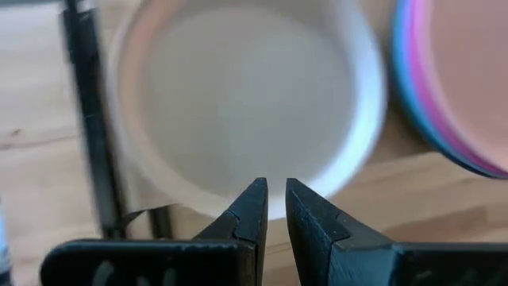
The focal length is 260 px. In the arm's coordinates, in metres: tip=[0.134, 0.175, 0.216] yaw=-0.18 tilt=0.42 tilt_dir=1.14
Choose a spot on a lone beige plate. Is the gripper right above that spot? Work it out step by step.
Lone beige plate: at (247, 103)
Going straight down, the gripper lands at: (256, 177)
Gap right in the picture ≈ -0.008 m
Gap up in the picture ≈ 0.055 m
Picture right, in the arm's axes = (cos(yaw), sin(yaw)) = (cos(-0.18), sin(-0.18)) = (0.984, -0.179)
Picture up, in the arm's axes = (-sin(yaw), cos(yaw)) = (0.179, 0.984)
Move = gap right · picture right + gap up · picture up = -0.008 · (0.984, -0.179) + 0.055 · (0.179, 0.984) = (0.002, 0.056) m
New position = tip + move = (0.134, 0.175) + (0.002, 0.056) = (0.136, 0.231) m
Length of the move = √(0.002² + 0.056²) = 0.056 m
Lined up (within 0.02 m)? 0.056 ≥ 0.02, so no
